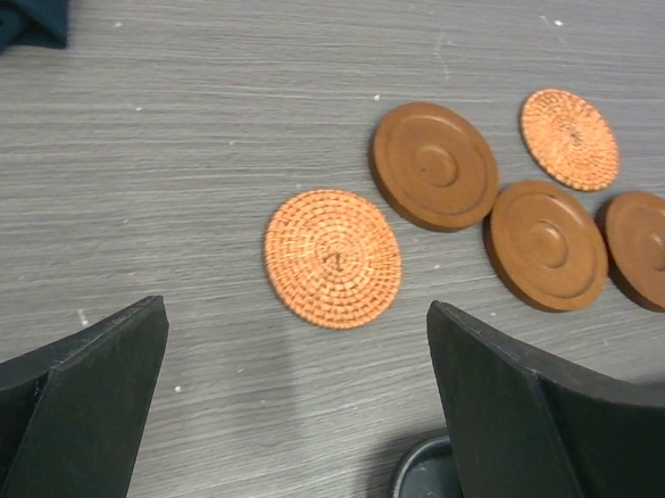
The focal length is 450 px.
Q: How far is it from the fingertips to the woven coaster at (331,248)?
A: 153 millimetres.
